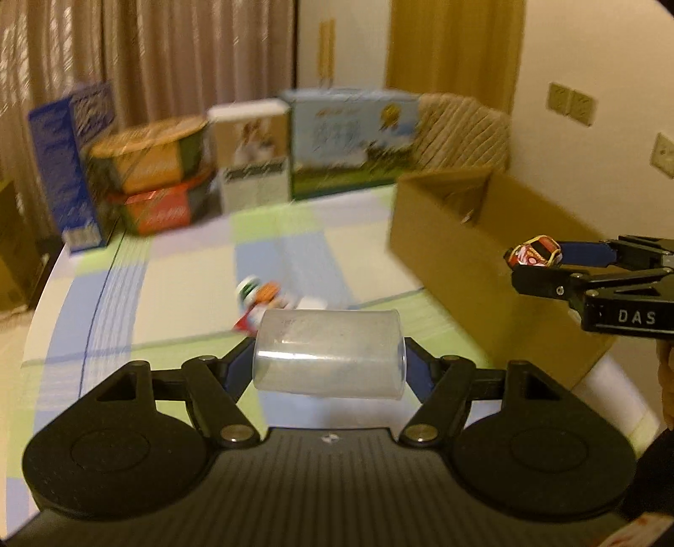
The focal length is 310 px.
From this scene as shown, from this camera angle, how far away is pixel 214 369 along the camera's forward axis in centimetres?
9.8

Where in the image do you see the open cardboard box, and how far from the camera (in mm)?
[471, 235], 301 mm

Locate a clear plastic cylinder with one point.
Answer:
(330, 352)

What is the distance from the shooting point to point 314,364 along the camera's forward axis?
0.431 ft

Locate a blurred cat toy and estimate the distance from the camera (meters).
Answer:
(259, 296), 0.343 meters

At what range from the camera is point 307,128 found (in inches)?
19.62

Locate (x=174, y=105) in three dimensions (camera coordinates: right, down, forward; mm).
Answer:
(-695, -722, 1152)

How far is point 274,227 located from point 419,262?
0.802 ft

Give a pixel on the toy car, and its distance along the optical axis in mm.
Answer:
(535, 251), 172 mm

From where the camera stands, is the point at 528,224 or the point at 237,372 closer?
the point at 237,372

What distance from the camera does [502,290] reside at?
0.277m

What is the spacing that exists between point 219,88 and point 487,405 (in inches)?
56.61

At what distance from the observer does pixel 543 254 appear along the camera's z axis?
0.559ft

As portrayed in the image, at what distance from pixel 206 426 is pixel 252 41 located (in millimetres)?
1483

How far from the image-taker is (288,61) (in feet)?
3.887

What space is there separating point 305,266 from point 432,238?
0.178m

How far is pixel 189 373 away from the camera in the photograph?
0.283ft

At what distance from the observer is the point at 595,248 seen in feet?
0.552

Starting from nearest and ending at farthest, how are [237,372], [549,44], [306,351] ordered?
[237,372]
[306,351]
[549,44]

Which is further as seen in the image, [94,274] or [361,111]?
[361,111]

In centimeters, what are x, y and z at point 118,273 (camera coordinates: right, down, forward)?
(-32.3, 1.1, 40.3)
